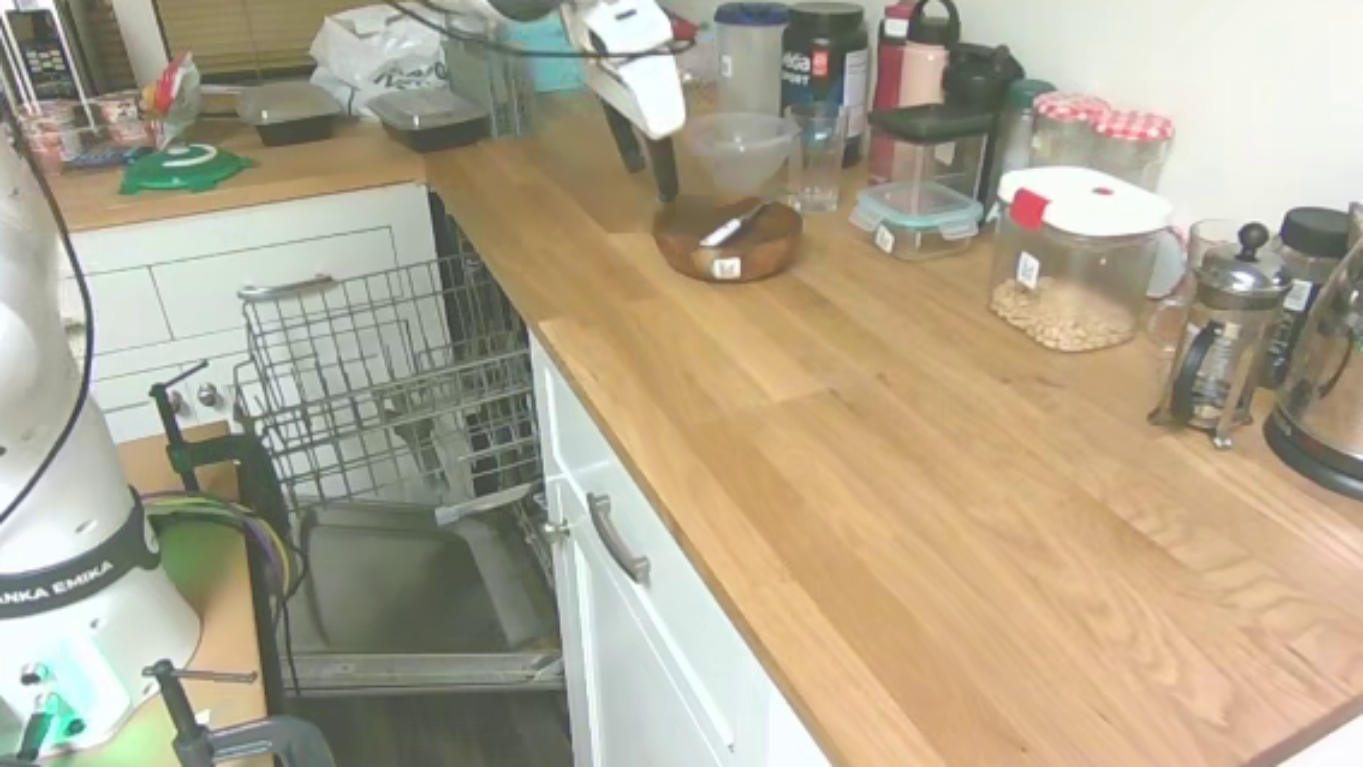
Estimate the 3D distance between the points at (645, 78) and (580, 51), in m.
0.17
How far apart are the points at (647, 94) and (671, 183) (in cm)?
13.2
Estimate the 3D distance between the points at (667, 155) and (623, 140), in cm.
9.9
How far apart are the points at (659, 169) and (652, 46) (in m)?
0.14
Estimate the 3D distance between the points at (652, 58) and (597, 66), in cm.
11.6
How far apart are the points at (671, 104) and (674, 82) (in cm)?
2.0
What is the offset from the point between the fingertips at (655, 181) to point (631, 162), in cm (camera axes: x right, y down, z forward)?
-2.8, -2.5, 2.1
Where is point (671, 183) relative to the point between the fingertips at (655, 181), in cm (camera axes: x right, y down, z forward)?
2.0, 1.1, -4.7
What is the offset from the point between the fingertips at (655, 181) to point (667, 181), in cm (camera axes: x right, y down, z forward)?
1.6, 0.9, -5.2
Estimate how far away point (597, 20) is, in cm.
84.7
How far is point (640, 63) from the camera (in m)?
0.84
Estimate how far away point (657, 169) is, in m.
0.95
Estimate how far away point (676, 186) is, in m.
0.97
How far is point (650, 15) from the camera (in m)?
0.85
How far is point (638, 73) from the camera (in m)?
0.84
